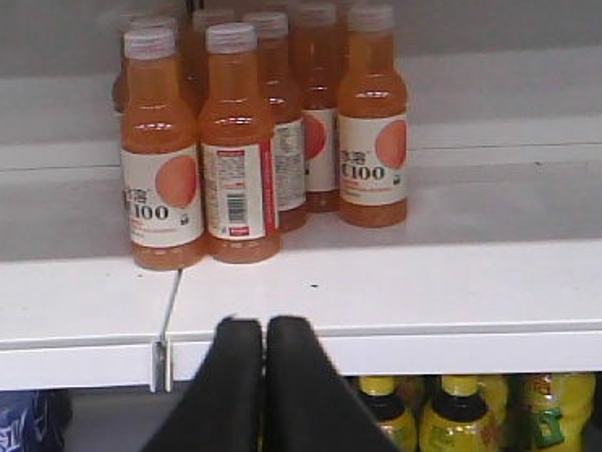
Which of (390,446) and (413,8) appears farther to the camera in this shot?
(413,8)

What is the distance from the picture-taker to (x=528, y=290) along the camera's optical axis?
2.028 feet

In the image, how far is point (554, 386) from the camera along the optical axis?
0.751 metres

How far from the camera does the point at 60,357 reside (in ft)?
1.871

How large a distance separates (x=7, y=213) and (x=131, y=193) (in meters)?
0.217

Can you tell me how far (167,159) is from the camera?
2.067ft

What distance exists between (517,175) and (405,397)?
27.9 centimetres

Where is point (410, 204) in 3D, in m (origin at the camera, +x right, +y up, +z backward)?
(0.105, 0.020, -0.781)

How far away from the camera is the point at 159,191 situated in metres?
0.640

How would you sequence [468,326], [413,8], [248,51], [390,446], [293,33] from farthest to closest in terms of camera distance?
[413,8]
[293,33]
[248,51]
[468,326]
[390,446]

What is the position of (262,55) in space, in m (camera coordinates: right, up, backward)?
(-0.032, 0.143, -0.667)

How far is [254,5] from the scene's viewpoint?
830mm

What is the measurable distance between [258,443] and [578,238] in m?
0.652

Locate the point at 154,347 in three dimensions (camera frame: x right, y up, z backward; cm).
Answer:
(-10.4, -8.6, -57.2)

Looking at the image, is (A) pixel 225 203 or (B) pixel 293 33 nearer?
(A) pixel 225 203

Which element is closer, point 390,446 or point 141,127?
point 390,446

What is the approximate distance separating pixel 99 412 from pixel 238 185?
461 millimetres

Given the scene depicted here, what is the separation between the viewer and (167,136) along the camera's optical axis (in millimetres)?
627

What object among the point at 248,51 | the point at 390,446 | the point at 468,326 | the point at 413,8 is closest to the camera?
the point at 390,446

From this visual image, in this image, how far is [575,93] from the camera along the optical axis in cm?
85.6

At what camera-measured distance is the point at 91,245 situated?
721 millimetres

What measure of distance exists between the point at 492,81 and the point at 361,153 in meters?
0.225

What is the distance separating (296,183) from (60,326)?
24.8 centimetres
